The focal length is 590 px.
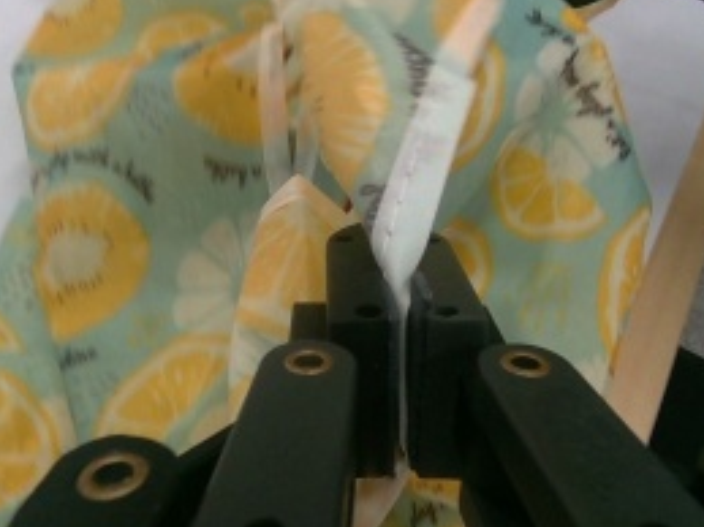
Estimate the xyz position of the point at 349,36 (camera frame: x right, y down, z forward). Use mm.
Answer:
(-1, -47, 125)

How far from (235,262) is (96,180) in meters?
0.052

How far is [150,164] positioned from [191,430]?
0.283 ft

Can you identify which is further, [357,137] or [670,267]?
[670,267]

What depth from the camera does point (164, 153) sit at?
192 millimetres

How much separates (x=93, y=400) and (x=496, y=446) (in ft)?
0.462

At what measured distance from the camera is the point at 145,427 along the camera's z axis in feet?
0.554

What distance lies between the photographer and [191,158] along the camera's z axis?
19.3cm

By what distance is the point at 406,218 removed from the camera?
0.103 m

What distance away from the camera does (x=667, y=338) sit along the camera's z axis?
24.9 centimetres

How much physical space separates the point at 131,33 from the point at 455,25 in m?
0.146

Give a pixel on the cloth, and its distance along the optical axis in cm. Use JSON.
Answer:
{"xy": [175, 234], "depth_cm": 19.3}

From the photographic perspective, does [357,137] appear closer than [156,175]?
Yes

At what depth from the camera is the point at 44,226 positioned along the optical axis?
18.8 cm

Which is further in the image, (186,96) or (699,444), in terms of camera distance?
(699,444)

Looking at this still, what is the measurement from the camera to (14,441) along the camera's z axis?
0.153 m

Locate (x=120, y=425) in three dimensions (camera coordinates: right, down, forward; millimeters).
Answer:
(-68, 47, 169)

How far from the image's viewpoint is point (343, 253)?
105 millimetres
